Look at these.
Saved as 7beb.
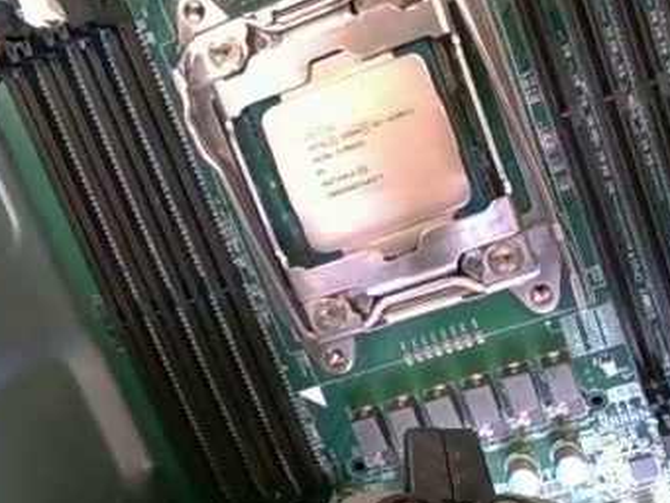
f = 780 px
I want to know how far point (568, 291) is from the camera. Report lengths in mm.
Approx. 191 mm

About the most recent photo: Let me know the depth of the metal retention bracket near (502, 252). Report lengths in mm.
Approx. 186 mm

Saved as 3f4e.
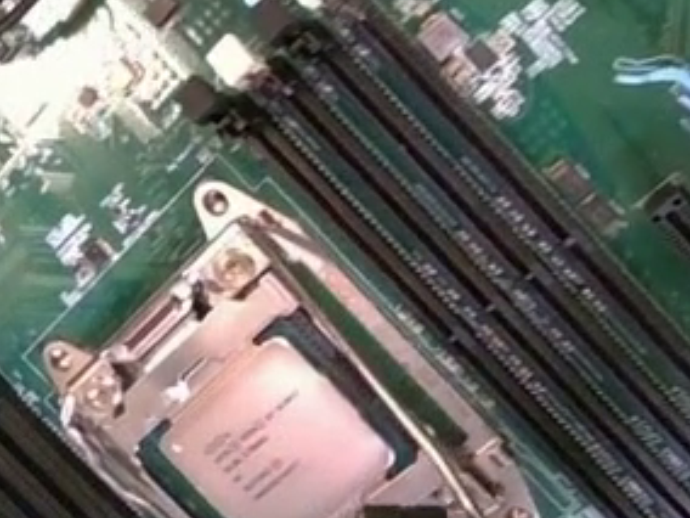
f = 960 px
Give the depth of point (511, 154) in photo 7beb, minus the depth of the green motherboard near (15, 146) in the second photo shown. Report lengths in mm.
-28 mm

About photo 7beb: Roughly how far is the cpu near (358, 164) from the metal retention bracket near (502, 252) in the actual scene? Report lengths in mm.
Approx. 41 mm

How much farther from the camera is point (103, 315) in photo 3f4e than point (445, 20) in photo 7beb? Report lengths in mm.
43 mm

